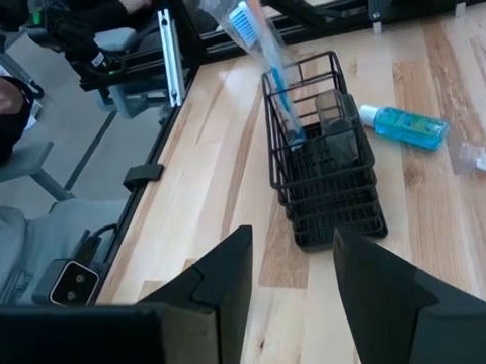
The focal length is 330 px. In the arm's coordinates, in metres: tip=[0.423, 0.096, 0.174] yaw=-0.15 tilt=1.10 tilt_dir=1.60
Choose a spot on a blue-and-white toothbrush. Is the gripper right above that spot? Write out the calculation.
Blue-and-white toothbrush: at (283, 98)
Where the gripper would land: (357, 362)
Gap right in the image ≈ -0.022 m
Gap up in the image ≈ 0.209 m
Image right, in the arm's axes = (cos(yaw), sin(yaw)) = (cos(-0.15), sin(-0.15)) = (0.989, -0.149)
Image up, in the arm's axes = (-sin(yaw), cos(yaw)) = (0.149, 0.989)
Move = gap right × image right + gap up × image up = -0.022 × (0.989, -0.149) + 0.209 × (0.149, 0.989) = (0.009, 0.210) m
Goal = tip + move = (0.423, 0.096) + (0.009, 0.210) = (0.432, 0.306) m
Distance to move = √(0.009² + 0.210²) = 0.210 m
Lined up (within 0.02 m)? 0.210 ≥ 0.02, so no
